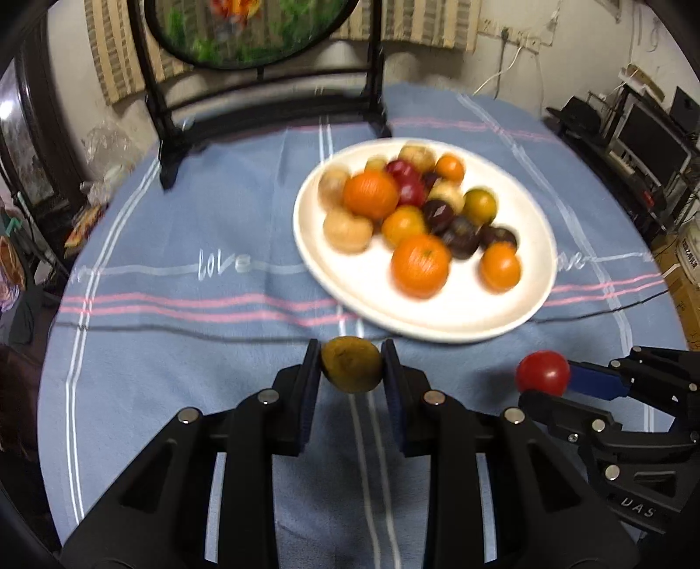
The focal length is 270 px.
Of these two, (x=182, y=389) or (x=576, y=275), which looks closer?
(x=182, y=389)

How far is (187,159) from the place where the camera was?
1.190ft

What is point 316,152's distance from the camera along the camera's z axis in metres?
0.346

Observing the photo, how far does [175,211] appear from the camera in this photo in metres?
0.286

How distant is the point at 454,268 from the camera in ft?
0.749

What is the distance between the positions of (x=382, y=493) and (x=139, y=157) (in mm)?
1466

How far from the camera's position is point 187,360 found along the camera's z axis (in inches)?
7.15

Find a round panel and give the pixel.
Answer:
[245, 31]

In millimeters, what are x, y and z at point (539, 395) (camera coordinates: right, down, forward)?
(93, 58, 99)

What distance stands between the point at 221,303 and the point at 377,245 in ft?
0.483

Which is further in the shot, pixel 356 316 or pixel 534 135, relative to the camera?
pixel 534 135

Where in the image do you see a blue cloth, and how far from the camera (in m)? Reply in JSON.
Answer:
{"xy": [183, 332], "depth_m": 0.195}

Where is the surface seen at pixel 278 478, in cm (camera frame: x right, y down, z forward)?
(-4.8, 13.4, 13.8)

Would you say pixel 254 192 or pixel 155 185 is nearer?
pixel 254 192

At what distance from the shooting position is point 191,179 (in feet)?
1.063

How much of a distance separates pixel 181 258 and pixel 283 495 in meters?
0.238

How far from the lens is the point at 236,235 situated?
0.253 metres

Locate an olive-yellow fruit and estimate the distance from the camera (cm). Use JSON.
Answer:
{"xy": [351, 364], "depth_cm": 10.7}

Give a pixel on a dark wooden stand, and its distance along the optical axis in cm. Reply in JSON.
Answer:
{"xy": [267, 114], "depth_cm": 35.0}

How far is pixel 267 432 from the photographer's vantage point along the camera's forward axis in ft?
0.224

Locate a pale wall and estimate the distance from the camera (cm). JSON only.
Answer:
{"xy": [523, 79], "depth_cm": 75.8}

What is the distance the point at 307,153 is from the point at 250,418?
350mm

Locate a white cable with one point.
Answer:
(502, 73)
